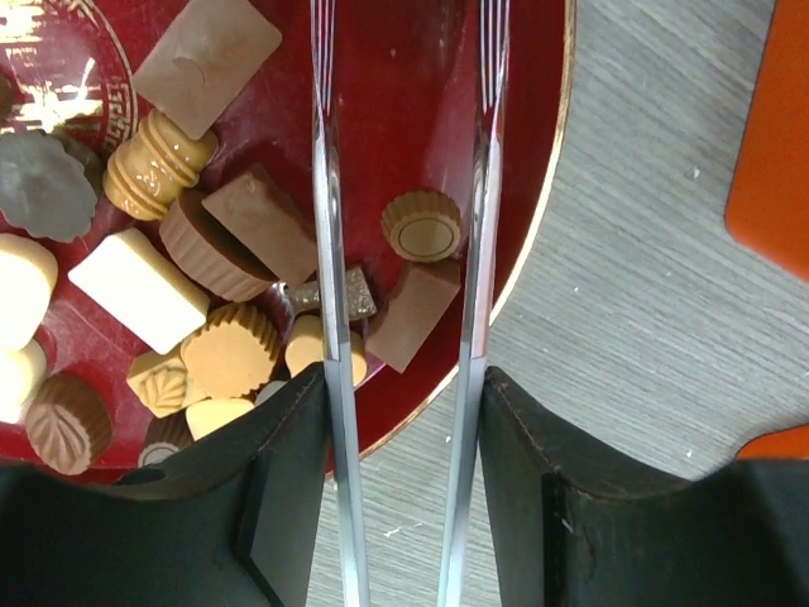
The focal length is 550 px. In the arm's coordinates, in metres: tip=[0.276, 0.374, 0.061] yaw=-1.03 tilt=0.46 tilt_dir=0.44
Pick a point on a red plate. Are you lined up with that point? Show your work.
Red plate: at (67, 44)
Going straight down, the gripper lands at: (399, 338)
Gap right in the image ≈ -0.088 m
Gap up in the image ≈ 0.083 m
Image right, in the arm's axes = (cos(yaw), sin(yaw)) = (cos(-1.03), sin(-1.03)) = (0.515, -0.857)
Image up, in the arm's axes = (-sin(yaw), cos(yaw)) = (0.857, 0.515)
Move = gap right × image right + gap up × image up = -0.088 × (0.515, -0.857) + 0.083 × (0.857, 0.515) = (0.026, 0.118) m
Goal = tip + move = (0.276, 0.374) + (0.026, 0.118) = (0.302, 0.492) m
Length of the move = √(0.026² + 0.118²) = 0.121 m
Lined up (within 0.02 m)? 0.121 ≥ 0.02, so no
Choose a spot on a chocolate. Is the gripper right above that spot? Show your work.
Chocolate: at (212, 258)
Going straight down, the gripper lands at: (399, 338)
Gap right in the image ≈ -0.052 m
Gap up in the image ≈ 0.029 m
Image right, in the arm's axes = (cos(yaw), sin(yaw)) = (cos(-1.03), sin(-1.03)) = (0.515, -0.857)
Image up, in the arm's axes = (-sin(yaw), cos(yaw)) = (0.857, 0.515)
Move = gap right × image right + gap up × image up = -0.052 × (0.515, -0.857) + 0.029 × (0.857, 0.515) = (-0.002, 0.059) m
Goal = tip + move = (0.276, 0.374) + (-0.002, 0.059) = (0.274, 0.433) m
Length of the move = √((-0.002)² + 0.059²) = 0.059 m
Lined up (within 0.02 m)? 0.059 ≥ 0.02, so no
